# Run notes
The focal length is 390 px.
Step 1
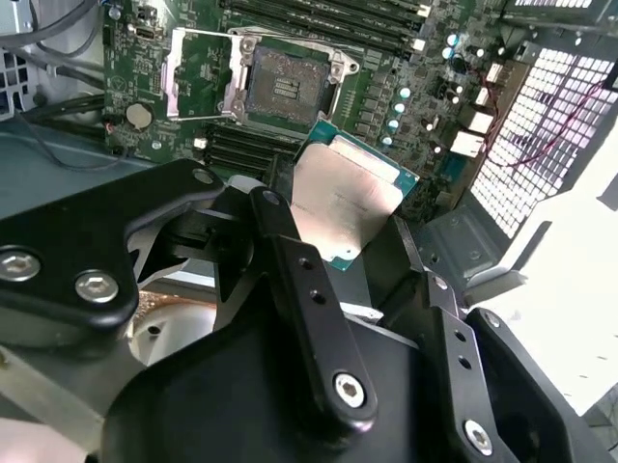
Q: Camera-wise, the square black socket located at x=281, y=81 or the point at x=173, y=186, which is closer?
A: point at x=173, y=186
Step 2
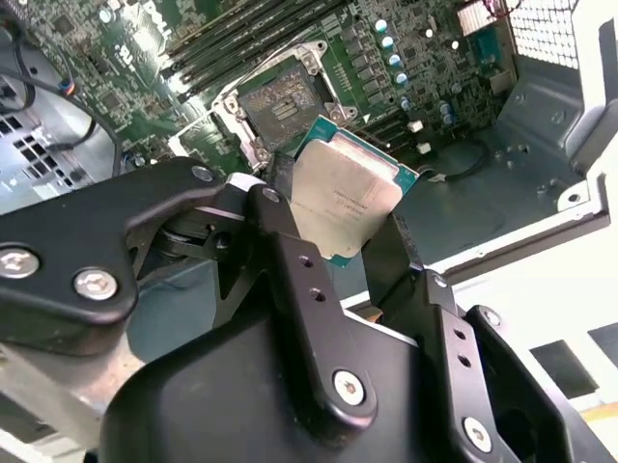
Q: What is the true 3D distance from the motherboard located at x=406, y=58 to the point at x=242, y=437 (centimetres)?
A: 29.7
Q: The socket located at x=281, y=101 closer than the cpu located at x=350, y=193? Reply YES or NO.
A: NO
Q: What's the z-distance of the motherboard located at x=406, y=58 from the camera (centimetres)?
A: 29.0
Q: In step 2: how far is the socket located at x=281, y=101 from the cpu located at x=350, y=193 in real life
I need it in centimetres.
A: 18.8
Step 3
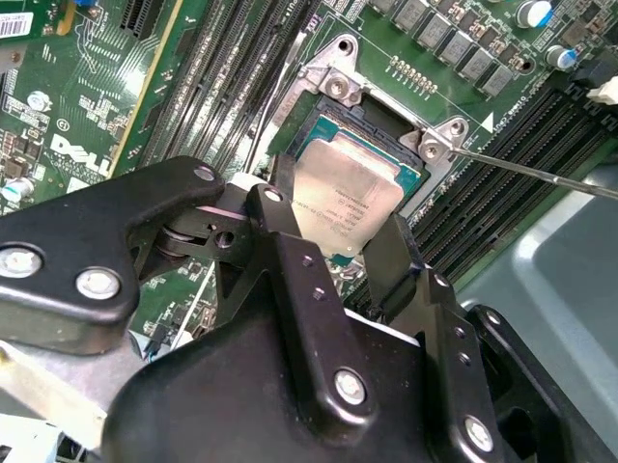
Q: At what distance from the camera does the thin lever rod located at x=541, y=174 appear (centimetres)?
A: 11.3
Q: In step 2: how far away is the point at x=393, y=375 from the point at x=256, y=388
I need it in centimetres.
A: 3.2
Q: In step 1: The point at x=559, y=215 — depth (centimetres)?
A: 21.0
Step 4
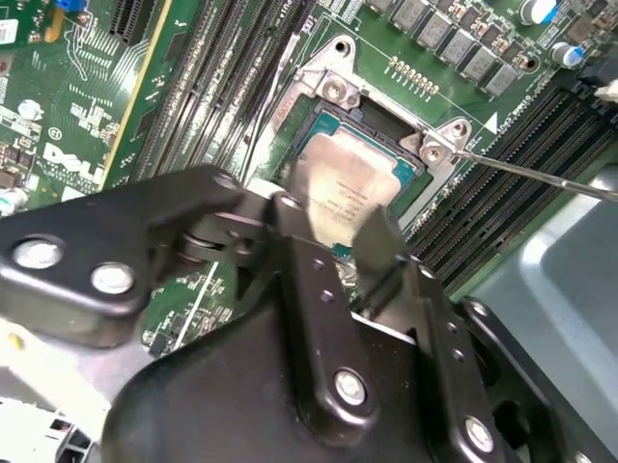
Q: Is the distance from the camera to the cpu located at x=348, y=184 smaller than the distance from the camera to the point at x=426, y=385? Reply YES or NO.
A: NO
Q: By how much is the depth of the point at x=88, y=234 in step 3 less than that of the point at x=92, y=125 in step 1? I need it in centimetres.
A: 27.2
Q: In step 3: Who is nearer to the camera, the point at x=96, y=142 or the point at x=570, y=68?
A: point at x=570, y=68
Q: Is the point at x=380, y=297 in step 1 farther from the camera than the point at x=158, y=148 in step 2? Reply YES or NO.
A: NO
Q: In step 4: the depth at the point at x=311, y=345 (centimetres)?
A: 6.5
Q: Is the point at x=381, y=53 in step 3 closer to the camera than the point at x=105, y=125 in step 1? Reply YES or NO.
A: YES
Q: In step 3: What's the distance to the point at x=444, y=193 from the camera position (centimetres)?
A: 17.0
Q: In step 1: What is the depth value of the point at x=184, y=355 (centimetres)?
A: 6.4
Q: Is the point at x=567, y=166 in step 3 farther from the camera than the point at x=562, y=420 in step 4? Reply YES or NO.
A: YES
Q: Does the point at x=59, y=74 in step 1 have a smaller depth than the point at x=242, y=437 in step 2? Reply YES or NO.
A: NO
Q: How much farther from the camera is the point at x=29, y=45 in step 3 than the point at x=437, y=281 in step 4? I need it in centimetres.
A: 2.3
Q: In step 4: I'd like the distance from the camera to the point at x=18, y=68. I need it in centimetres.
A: 14.2
